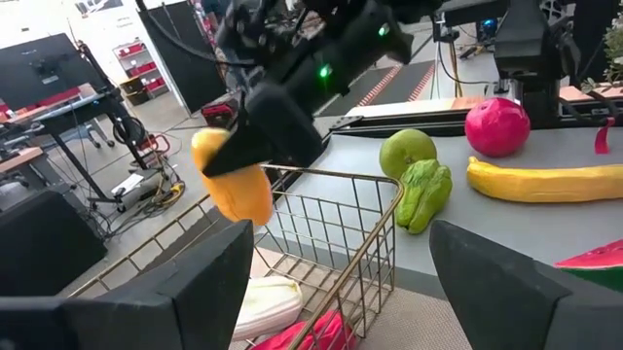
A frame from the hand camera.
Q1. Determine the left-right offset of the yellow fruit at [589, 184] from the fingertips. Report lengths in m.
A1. Right by 0.273m

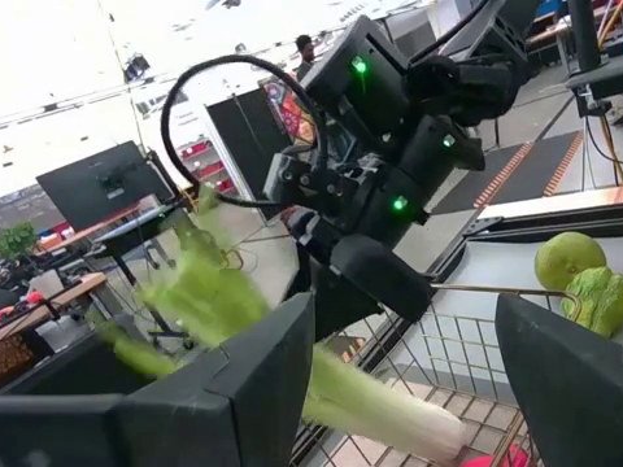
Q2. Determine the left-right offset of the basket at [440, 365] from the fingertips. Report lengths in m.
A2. Right by 0.076m

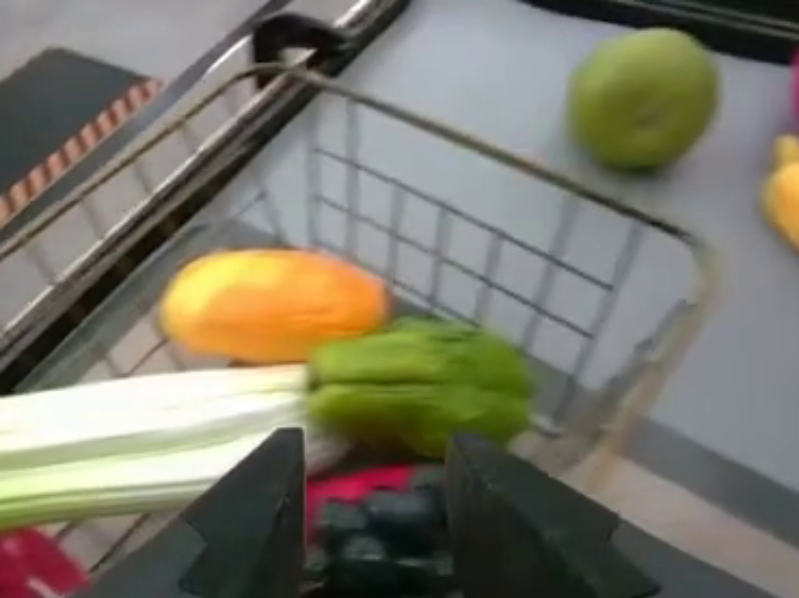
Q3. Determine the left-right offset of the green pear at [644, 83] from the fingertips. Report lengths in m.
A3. Right by 0.169m

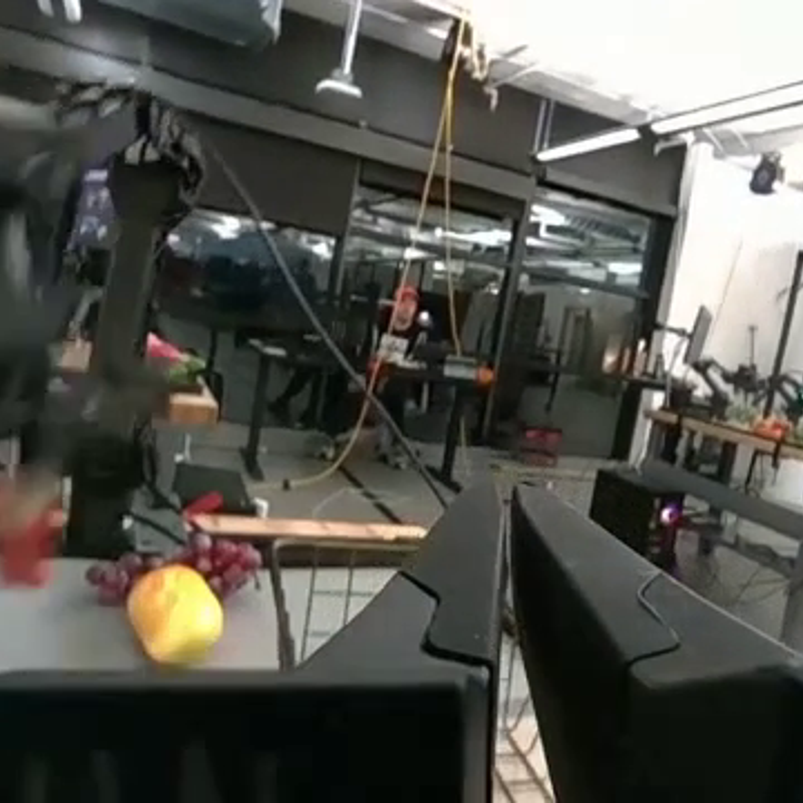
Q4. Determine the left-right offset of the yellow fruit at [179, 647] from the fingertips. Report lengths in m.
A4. Left by 0.165m

